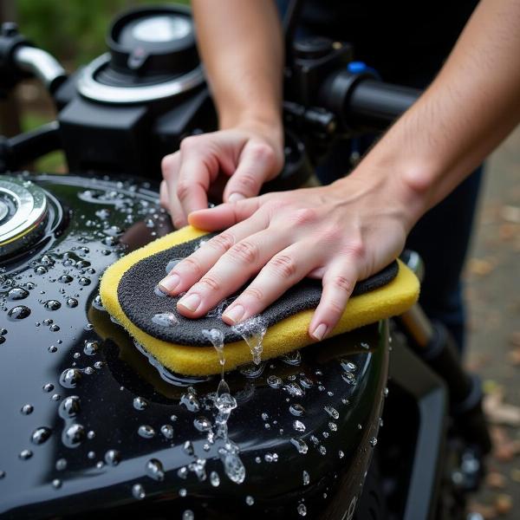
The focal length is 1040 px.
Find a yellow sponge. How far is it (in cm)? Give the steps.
Pixel: (274, 333)
Opposite edges: (115, 317), (414, 302)
Span in the image = √((414 - 115)² + (317 - 302)²) = 299 px
True span ≈ 20.4 cm
Distance = focal length × true span / span in the image = 1040 × 20.4 / 299 = 71.0 cm
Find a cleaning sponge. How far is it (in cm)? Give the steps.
Pixel: (279, 317)
Opposite edges: (105, 307), (412, 304)
Span in the image = √((412 - 105)² + (307 - 304)²) = 307 px
True span ≈ 20.8 cm
Distance = focal length × true span / span in the image = 1040 × 20.8 / 307 = 70.5 cm
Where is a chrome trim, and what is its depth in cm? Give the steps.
Pixel: (133, 92)
Opposite edges: (77, 85), (201, 84)
Span in the image = √((201 - 77)² + (85 - 84)²) = 124 px
True span ≈ 11.1 cm
Distance = focal length × true span / span in the image = 1040 × 11.1 / 124 = 93.1 cm
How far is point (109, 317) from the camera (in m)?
0.719
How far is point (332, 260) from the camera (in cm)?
75.5
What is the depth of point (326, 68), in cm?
93.6
